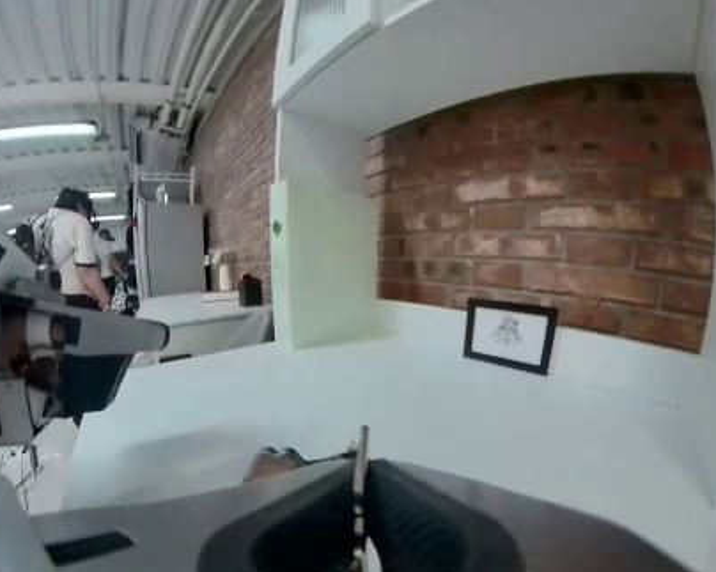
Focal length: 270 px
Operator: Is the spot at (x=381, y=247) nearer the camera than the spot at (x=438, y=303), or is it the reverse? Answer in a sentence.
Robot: The spot at (x=438, y=303) is closer to the camera.
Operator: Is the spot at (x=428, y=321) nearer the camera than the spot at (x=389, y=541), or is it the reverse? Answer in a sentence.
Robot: The spot at (x=389, y=541) is closer to the camera.
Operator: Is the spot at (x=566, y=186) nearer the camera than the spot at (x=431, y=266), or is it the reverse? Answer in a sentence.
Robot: The spot at (x=566, y=186) is closer to the camera.
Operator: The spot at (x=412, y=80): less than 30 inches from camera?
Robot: Yes
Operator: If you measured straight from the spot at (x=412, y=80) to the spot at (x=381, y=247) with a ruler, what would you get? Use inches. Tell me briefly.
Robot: Best guess: 16 inches.
